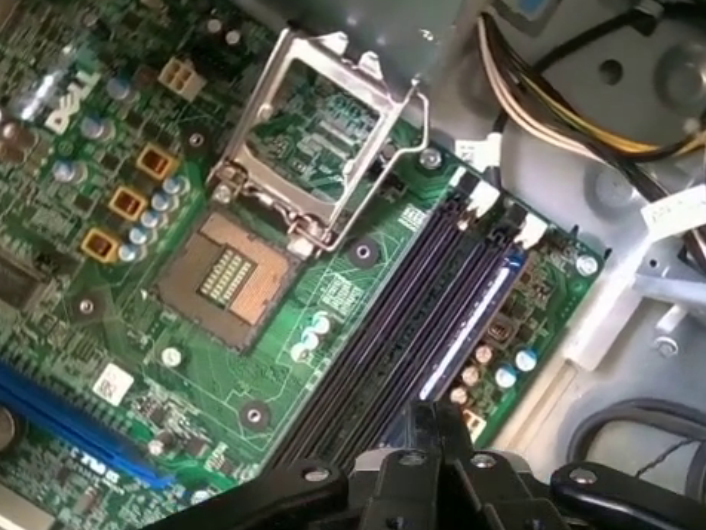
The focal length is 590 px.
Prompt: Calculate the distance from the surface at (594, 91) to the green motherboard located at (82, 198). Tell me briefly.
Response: roughly 7.9 inches

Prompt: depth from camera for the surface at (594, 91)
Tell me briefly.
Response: Depth: 8.9 inches.

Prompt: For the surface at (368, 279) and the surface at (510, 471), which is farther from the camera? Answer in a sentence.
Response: The surface at (368, 279) is the more distant one.

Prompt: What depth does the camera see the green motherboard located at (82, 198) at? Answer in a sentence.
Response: That's 8.8 inches.

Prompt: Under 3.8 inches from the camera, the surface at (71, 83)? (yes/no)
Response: no

